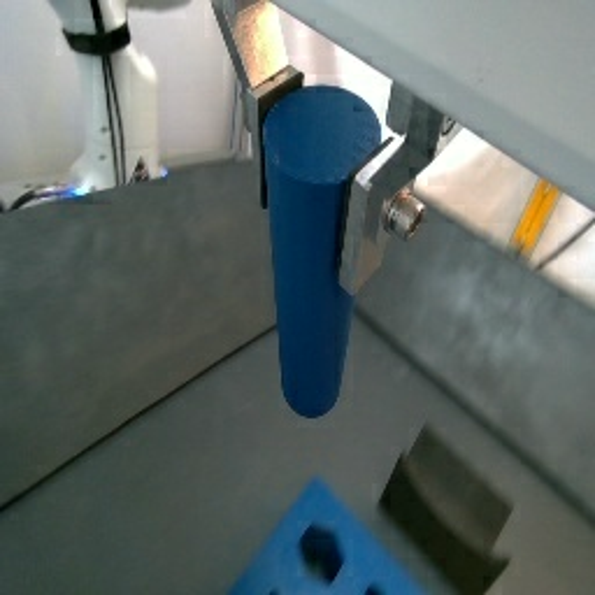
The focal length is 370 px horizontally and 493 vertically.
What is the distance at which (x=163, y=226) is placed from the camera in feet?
1.590

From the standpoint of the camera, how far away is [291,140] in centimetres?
12.0

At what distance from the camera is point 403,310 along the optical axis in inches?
25.25

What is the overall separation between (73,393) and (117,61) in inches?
13.64

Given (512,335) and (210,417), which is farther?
(512,335)

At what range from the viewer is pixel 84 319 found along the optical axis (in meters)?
0.409

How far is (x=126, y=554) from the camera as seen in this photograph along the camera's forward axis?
13.66 inches

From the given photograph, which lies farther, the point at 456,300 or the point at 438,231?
the point at 438,231

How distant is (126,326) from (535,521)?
552mm

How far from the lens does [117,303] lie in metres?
0.435

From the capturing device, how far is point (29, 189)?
2.268 feet

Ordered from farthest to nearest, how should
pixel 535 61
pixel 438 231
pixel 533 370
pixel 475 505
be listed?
pixel 438 231
pixel 533 370
pixel 475 505
pixel 535 61

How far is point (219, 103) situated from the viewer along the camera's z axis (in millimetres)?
1012

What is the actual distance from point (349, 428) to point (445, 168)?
17.96 inches

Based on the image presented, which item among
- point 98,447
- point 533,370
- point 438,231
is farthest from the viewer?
point 438,231

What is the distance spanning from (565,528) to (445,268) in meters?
0.324

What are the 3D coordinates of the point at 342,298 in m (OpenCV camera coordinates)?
(0.021, 0.000, 0.147)

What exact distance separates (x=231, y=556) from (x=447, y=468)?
281 millimetres

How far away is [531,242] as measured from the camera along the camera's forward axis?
631mm

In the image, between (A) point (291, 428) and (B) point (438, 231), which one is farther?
(B) point (438, 231)

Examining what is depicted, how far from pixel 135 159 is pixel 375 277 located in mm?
439

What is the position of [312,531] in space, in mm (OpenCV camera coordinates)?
(22, 171, 358)

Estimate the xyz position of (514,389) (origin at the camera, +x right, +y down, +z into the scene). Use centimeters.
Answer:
(34.4, 10.2, 55.2)
